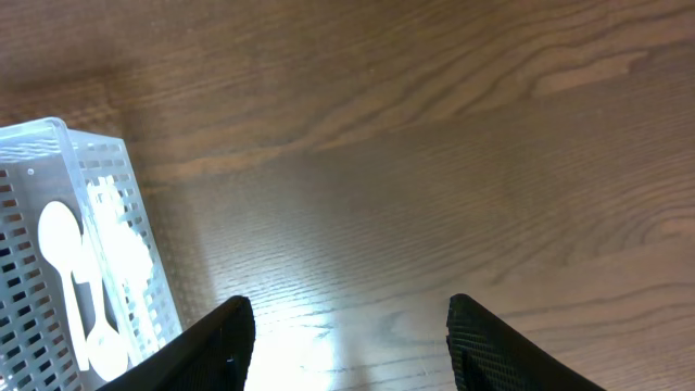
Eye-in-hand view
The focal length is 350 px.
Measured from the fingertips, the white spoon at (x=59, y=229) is 0.358 meters away.
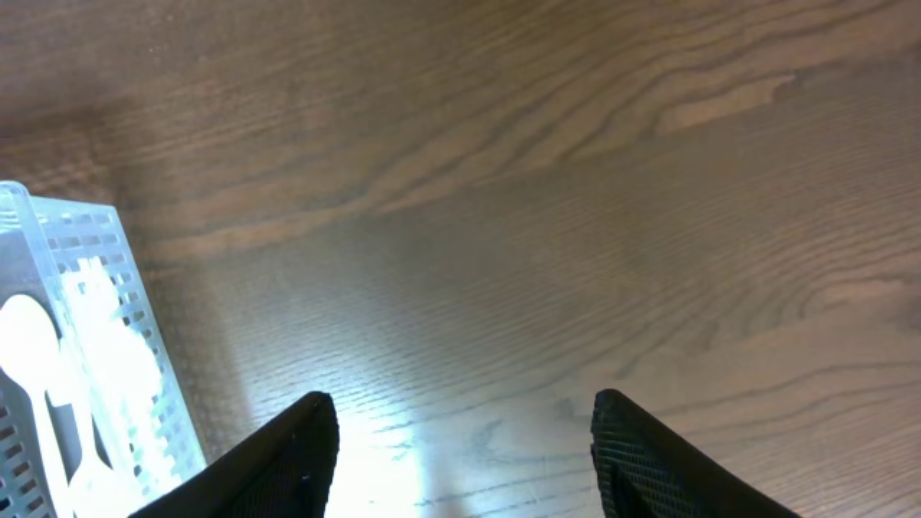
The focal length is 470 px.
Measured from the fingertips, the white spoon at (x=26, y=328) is 0.370 meters away.
